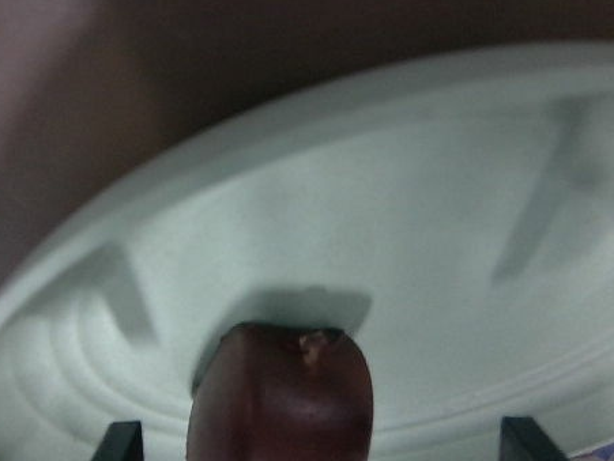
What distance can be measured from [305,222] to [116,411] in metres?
0.089

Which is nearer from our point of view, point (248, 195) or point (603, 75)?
point (603, 75)

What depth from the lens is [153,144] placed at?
4.12 inches

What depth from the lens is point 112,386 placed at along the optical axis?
0.542 feet

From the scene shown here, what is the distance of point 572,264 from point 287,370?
0.244 feet

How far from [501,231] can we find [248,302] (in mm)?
58

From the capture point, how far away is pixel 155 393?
176mm

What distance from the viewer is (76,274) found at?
117 millimetres

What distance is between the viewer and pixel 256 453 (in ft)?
0.449

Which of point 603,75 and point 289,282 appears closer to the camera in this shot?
point 603,75

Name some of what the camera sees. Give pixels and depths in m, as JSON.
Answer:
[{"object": "bun", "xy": [282, 427], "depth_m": 0.137}]

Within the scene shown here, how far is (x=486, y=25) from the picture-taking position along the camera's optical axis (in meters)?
0.098

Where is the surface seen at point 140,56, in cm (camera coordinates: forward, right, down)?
(9.0, -2.4, -2.5)

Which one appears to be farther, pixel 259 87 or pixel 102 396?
pixel 102 396

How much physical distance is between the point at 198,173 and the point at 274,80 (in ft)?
0.102

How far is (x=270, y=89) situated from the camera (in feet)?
0.326

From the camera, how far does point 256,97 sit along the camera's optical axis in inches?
3.94

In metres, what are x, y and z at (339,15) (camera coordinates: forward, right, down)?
(0.091, 0.005, -0.031)
